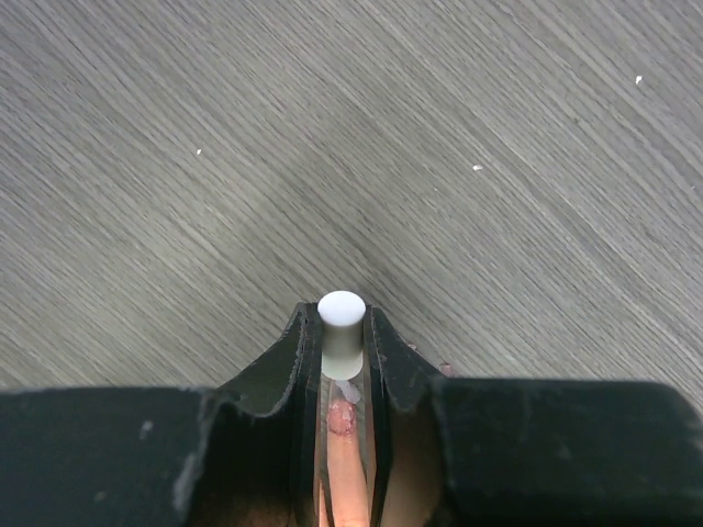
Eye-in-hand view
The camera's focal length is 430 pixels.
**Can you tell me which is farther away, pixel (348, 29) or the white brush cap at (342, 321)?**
pixel (348, 29)

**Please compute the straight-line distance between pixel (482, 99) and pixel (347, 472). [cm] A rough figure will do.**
around 16 cm

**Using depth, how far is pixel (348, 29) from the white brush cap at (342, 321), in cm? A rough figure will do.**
around 12 cm

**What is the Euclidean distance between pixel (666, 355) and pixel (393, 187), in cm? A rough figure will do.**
around 13 cm

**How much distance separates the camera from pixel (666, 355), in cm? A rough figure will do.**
around 18 cm

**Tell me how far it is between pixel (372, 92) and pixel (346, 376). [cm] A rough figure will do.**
around 11 cm

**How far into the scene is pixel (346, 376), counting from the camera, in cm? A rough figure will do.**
around 15 cm

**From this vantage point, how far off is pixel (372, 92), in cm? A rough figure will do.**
around 17 cm

